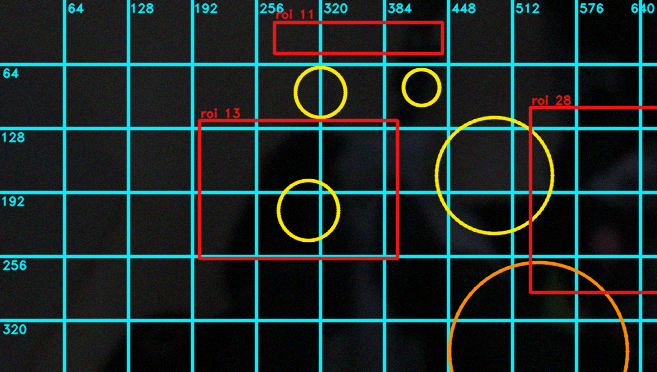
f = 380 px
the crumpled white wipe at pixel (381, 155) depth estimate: 10 cm
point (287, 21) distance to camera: 30 cm
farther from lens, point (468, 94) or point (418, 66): Point (468, 94)
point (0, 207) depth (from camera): 14 cm
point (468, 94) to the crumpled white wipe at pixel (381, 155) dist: 22 cm
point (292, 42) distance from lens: 30 cm
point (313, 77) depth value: 29 cm
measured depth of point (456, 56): 30 cm
